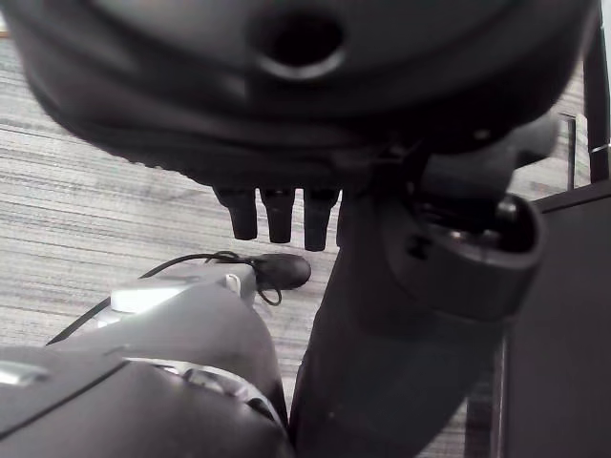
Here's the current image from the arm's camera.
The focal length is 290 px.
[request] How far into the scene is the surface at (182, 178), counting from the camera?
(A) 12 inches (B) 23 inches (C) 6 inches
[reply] (B) 23 inches
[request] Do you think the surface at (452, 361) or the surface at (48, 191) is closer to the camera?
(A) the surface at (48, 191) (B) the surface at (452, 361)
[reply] (B) the surface at (452, 361)
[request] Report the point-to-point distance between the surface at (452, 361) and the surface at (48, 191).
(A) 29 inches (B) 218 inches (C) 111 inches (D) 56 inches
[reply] (A) 29 inches
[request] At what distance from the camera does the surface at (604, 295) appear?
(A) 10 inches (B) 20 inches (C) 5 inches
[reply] (A) 10 inches
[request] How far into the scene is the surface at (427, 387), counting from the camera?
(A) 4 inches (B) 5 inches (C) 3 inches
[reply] (C) 3 inches
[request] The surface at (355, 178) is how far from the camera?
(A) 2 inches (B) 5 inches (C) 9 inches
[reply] (A) 2 inches
